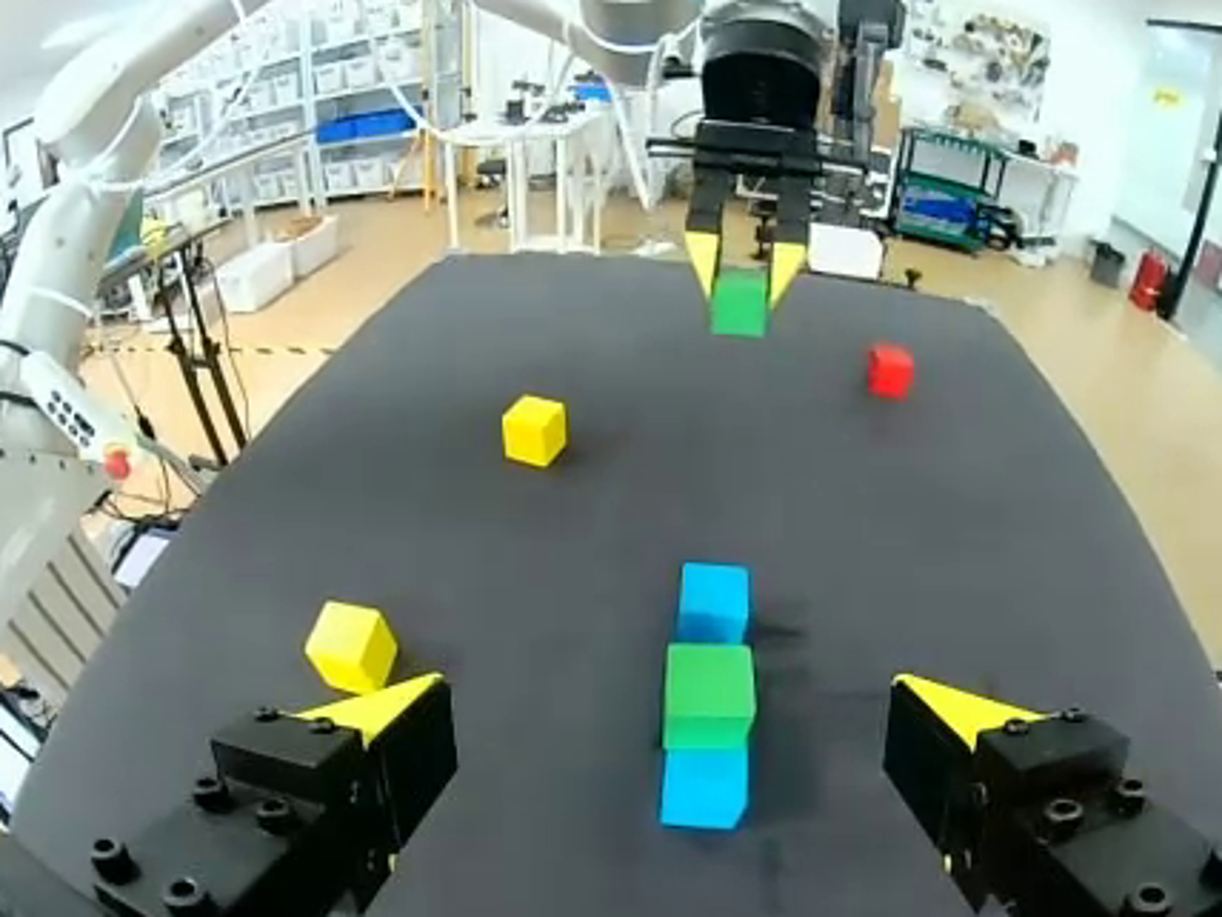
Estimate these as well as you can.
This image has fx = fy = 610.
If a laser dot intended for the bright blue cube seen at (x=715, y=592) fell on the yellow cube seen at (x=352, y=644), would the dot be off to the left or right of where it should be?
left
If the photo were cut along a vertical line running between the yellow cube seen at (x=352, y=644) and the bright blue cube seen at (x=715, y=592), which piece would hold the bright blue cube seen at (x=715, y=592), the left or right one?
right
With equal real widths, which would appear narrower in the image: the green cube seen at (x=709, y=707) or the red cube seen at (x=892, y=367)?
the red cube
If pixel size alone were used to judge real size, would that method overestimate or underestimate the yellow cube seen at (x=352, y=644) relative to the red cube seen at (x=892, y=367)?
overestimate
